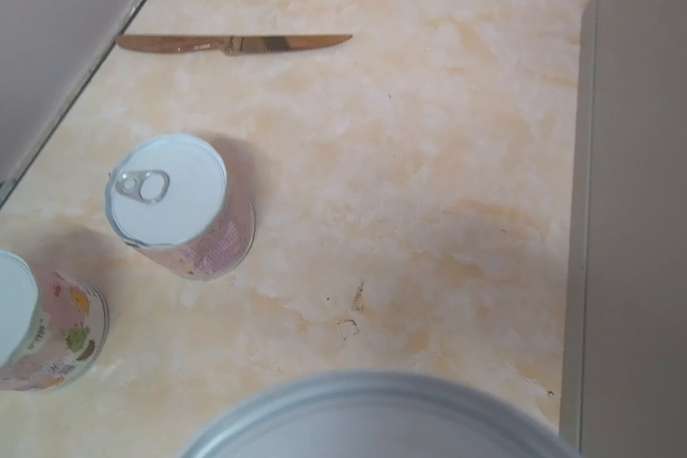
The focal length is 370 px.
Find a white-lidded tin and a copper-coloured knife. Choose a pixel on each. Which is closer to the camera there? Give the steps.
White-lidded tin: at (178, 211), depth ≈ 22.1 cm
Copper-coloured knife: at (237, 45), depth ≈ 33.9 cm
Comparison: 22.1 < 33.9
Closer: white-lidded tin
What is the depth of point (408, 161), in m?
0.304
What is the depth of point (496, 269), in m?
0.274
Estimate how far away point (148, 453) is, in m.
0.231
